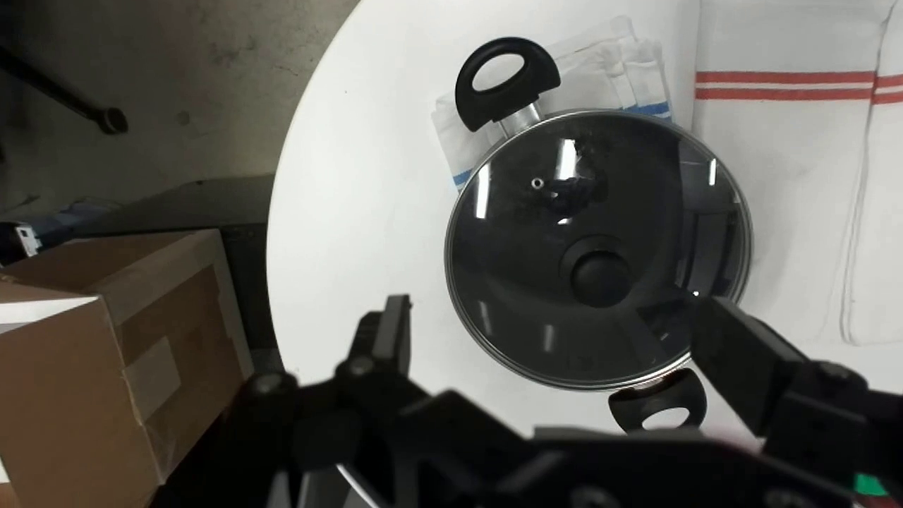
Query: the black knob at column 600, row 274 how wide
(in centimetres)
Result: 4.4 centimetres.
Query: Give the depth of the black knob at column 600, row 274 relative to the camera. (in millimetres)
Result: 379 millimetres.
